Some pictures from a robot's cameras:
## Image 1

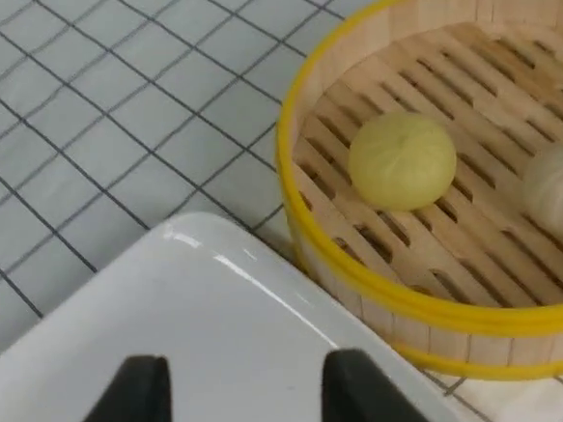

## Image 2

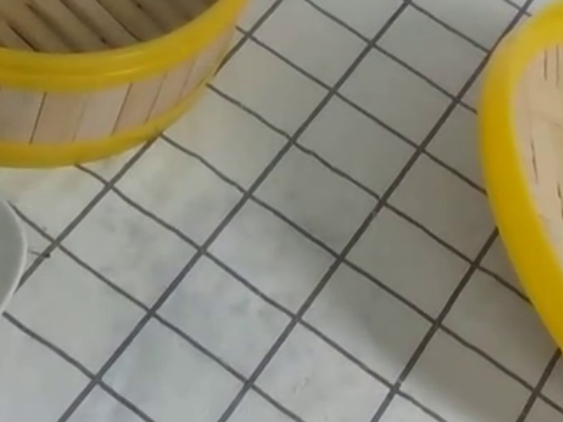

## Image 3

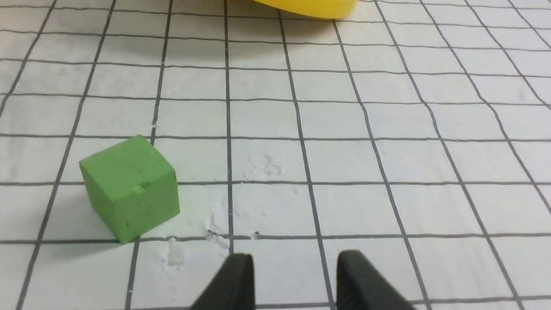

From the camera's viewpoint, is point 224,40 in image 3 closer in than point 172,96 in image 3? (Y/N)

N

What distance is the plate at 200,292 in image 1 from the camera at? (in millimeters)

489

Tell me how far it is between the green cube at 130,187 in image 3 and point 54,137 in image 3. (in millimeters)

101

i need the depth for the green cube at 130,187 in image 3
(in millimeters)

233

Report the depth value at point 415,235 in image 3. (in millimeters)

272

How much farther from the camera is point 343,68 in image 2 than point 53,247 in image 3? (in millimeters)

386

